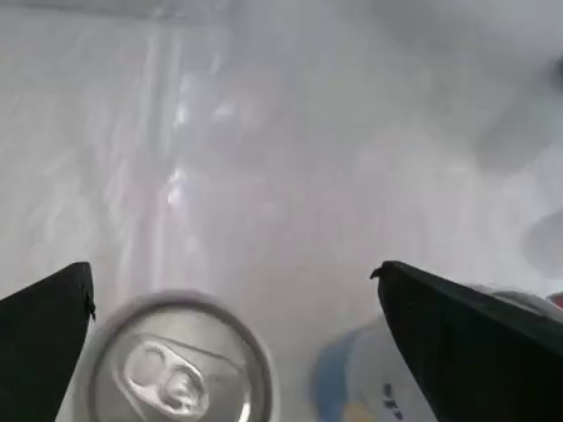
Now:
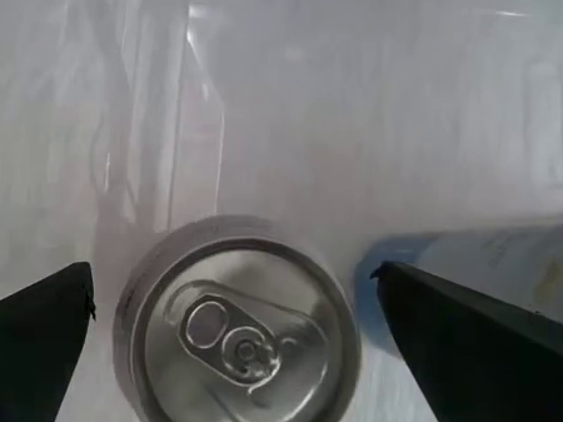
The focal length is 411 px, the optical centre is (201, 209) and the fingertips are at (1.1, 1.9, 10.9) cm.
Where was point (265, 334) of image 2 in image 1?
[197, 378]
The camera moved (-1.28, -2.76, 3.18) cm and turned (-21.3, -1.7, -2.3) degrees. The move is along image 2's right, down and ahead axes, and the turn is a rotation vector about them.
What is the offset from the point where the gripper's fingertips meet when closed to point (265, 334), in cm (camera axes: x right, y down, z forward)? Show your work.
Same point in image 1: (197, 378)
Lens distortion: small
Without the rotation = (197, 378) rotated by (21.3, 1.7, 2.3) degrees = (206, 217)
Parallax in y = 217 - 334 = -117 px
Pixels from centre = 217 - 209 = 8 px
Depth = (focal length * move down - pixels from centre * move ahead) / parallax = (411 * (-2.76) - 8 * 3.18) / (-117) = (-1134.36 - 25.44) / (-117) = -1159.8 / (-117) = 9.9 cm
Right of the camera = (x - centre x) * depth / focal length = (265 - 201) * 9.9 / 411 = 1.5 cm
Down from the camera = (y - centre y) * depth / focal length = (334 - 209) * 9.9 / 411 = 3.0 cm
Offset = (right, down, depth) - fingertips = (1.5, 3.0, 9.9) - (1.1, 1.9, 10.9) = (0.4, 1.1, -1.0) cm
If I closed now, would that point be between the fingertips? yes
